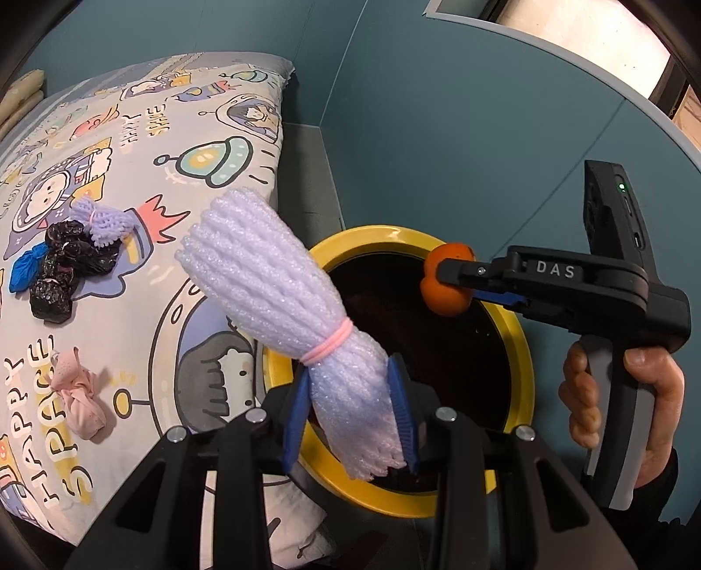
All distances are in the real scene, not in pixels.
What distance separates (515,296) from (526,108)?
1.187ft

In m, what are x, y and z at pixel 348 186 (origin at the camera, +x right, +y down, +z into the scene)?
(-0.008, -0.445, 1.009)

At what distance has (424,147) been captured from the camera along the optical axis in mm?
557

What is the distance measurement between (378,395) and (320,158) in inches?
55.35

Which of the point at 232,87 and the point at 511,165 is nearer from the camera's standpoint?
the point at 511,165

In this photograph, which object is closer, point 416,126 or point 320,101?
point 416,126

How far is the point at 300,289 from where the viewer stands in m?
0.097

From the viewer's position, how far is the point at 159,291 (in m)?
0.225

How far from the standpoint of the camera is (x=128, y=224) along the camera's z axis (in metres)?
0.242

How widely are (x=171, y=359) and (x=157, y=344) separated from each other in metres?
0.022

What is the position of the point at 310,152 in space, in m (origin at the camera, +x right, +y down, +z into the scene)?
(-0.218, -0.783, 1.286)

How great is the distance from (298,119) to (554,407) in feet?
5.936

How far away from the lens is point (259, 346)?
0.791 ft

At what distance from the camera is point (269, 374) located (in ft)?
0.530

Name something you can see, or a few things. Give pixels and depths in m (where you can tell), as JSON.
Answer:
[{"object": "peel", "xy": [443, 303], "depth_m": 0.192}, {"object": "teal wall", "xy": [460, 110], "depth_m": 0.427}, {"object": "pink cloth knot", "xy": [81, 397]}, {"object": "cartoon space-print sheet", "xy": [132, 154]}, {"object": "smaller foam net", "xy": [103, 222]}, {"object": "blue scrap", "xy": [26, 272]}]

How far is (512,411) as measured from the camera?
22.3cm

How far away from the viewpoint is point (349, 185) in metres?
1.009

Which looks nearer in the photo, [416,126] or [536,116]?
[536,116]
